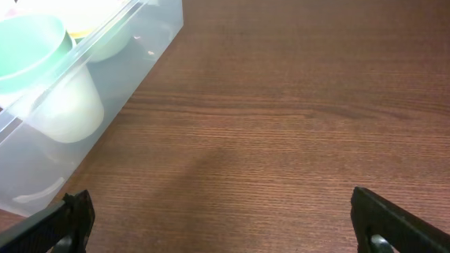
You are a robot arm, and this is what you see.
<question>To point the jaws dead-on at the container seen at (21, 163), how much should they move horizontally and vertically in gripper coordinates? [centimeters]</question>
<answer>Left: 13.7 centimeters, down: 3.7 centimeters.</answer>
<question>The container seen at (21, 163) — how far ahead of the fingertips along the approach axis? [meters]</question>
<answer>0.074 meters.</answer>
